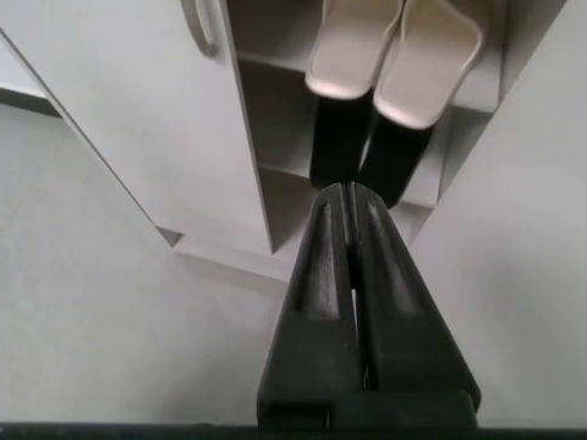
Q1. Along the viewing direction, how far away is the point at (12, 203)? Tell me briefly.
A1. I'd estimate 106.8 cm.

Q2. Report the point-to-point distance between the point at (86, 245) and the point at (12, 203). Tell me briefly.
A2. Approximately 25.3 cm.

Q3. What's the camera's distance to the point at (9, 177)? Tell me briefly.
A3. Estimated at 110.4 cm.

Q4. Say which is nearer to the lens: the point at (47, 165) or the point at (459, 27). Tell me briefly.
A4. The point at (459, 27).

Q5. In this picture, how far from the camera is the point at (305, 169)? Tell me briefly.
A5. That's 63.2 cm.

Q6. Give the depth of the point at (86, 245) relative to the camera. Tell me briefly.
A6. Close to 99.8 cm.

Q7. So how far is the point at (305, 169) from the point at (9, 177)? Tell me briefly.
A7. About 90.6 cm, straight-line.

